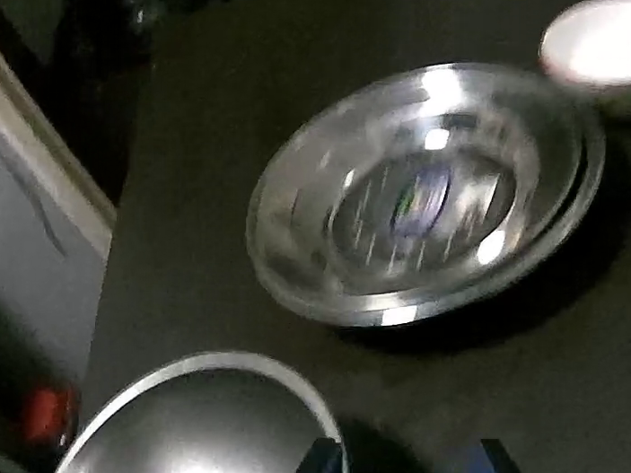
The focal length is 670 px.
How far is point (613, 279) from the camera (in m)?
0.261
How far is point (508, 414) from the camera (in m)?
0.238
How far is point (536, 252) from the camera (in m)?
0.242
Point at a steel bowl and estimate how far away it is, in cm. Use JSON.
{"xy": [408, 203], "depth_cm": 32.1}
